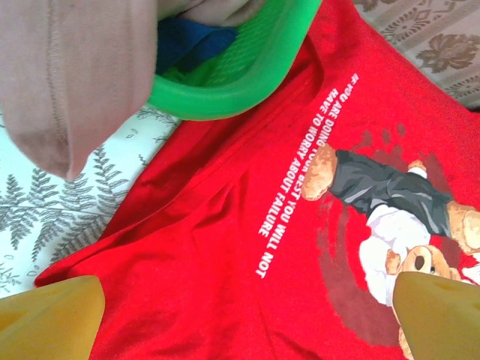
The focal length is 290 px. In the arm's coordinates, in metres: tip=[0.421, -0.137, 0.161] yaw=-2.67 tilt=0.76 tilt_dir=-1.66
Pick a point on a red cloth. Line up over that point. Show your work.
Red cloth: at (181, 259)
Spot straight below the gripper: (163, 256)
Gap right in the picture ≈ 0.013 m
Gap up in the picture ≈ -0.002 m
Picture right, in the arm's axes = (cos(yaw), sin(yaw)) = (cos(-2.67), sin(-2.67)) = (-0.891, -0.454)
Picture up, in the arm's axes = (-sin(yaw), cos(yaw)) = (0.454, -0.891)
Move = gap right × picture right + gap up × picture up = 0.013 × (-0.891, -0.454) + (-0.002) × (0.454, -0.891) = (-0.012, -0.004) m
Goal = tip + move = (0.421, -0.137) + (-0.012, -0.004) = (0.409, -0.141) m
Length of the move = √((-0.012)² + (-0.004)²) = 0.013 m
Lined up before the move (within 0.02 m)? 0.013 < 0.02, so yes
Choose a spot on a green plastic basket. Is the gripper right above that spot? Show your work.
Green plastic basket: at (264, 55)
Spot straight below the gripper: (163, 256)
Gap right in the picture ≈ 0.037 m
Gap up in the picture ≈ 0.119 m
Picture right, in the arm's axes = (cos(yaw), sin(yaw)) = (cos(-2.67), sin(-2.67)) = (-0.891, -0.454)
Picture up, in the arm's axes = (-sin(yaw), cos(yaw)) = (0.454, -0.891)
Move = gap right × picture right + gap up × picture up = 0.037 × (-0.891, -0.454) + 0.119 × (0.454, -0.891) = (0.021, -0.123) m
Goal = tip + move = (0.421, -0.137) + (0.021, -0.123) = (0.442, -0.260) m
Length of the move = √(0.021² + (-0.123)²) = 0.125 m
Lined up (within 0.02 m)? 0.125 ≥ 0.02, so no
